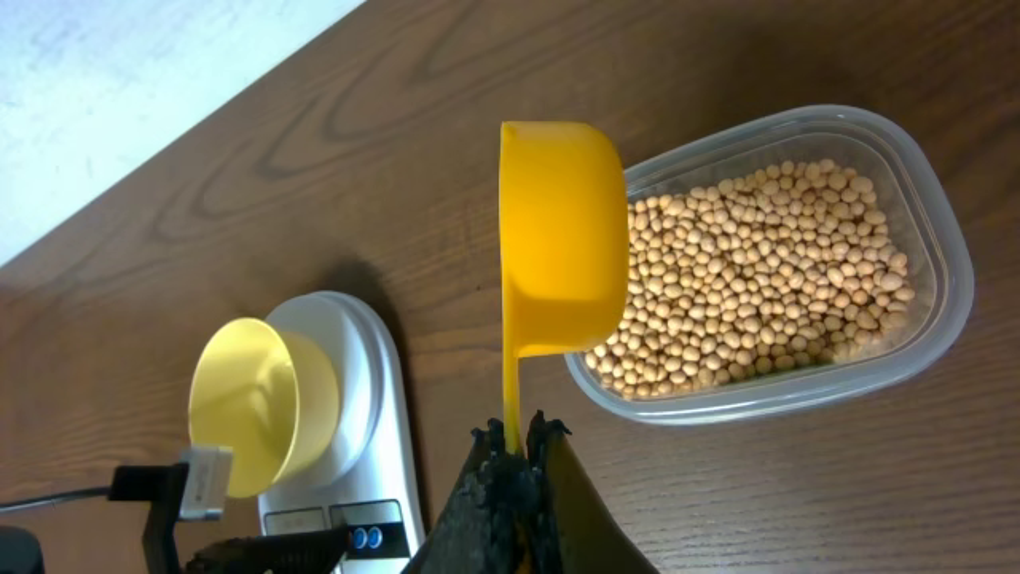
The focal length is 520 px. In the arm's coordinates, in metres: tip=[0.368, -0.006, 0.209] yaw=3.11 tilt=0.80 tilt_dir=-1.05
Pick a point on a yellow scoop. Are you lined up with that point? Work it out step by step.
Yellow scoop: pixel (561, 169)
Where the gripper would land if it went straight down: (696, 428)
Offset right in the picture ≈ 0.012 m, ignoring height (the point only appears left of the landing spot because of the viewpoint)
Offset up in the picture ≈ 0.058 m
Picture right, in the arm's axes = (cos(yaw), sin(yaw)) = (cos(3.11), sin(3.11)) = (-1.000, 0.032)
Picture up, in the arm's axes = (-sin(yaw), cos(yaw)) = (-0.032, -1.000)
Move = offset right × picture right + offset up × picture up = 0.012 × (-1.000, 0.032) + 0.058 × (-0.032, -1.000) = (-0.014, -0.058) m
Goal = tip + move = (0.368, -0.006) + (-0.014, -0.058) = (0.354, -0.064) m
Length of the move = √((-0.014)² + (-0.058)²) = 0.060 m
Lined up (within 0.02 m)? 0.060 ≥ 0.02, so no
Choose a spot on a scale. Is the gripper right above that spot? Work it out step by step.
Scale: pixel (353, 491)
Where the gripper would land if it went straight down: (696, 428)
Offset right in the picture ≈ -0.231 m
Offset up in the picture ≈ -0.049 m
Picture right, in the arm's axes = (cos(yaw), sin(yaw)) = (cos(3.11), sin(3.11)) = (-1.000, 0.032)
Picture up, in the arm's axes = (-sin(yaw), cos(yaw)) = (-0.032, -1.000)
Move = offset right × picture right + offset up × picture up = -0.231 × (-1.000, 0.032) + (-0.049) × (-0.032, -1.000) = (0.233, 0.042) m
Goal = tip + move = (0.368, -0.006) + (0.233, 0.042) = (0.601, 0.036) m
Length of the move = √(0.233² + 0.042²) = 0.237 m
Lined up (within 0.02 m)? 0.237 ≥ 0.02, so no
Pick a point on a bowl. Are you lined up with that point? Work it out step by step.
Bowl: pixel (263, 407)
Where the gripper would land if it went straight down: (696, 428)
Offset right in the picture ≈ -0.308 m
Offset up in the picture ≈ 0.008 m
Picture right, in the arm's axes = (cos(yaw), sin(yaw)) = (cos(3.11), sin(3.11)) = (-1.000, 0.032)
Picture up, in the arm's axes = (-sin(yaw), cos(yaw)) = (-0.032, -1.000)
Move = offset right × picture right + offset up × picture up = -0.308 × (-1.000, 0.032) + 0.008 × (-0.032, -1.000) = (0.308, -0.018) m
Goal = tip + move = (0.368, -0.006) + (0.308, -0.018) = (0.676, -0.024) m
Length of the move = √(0.308² + (-0.018)²) = 0.309 m
Lined up (within 0.02 m)? 0.309 ≥ 0.02, so no
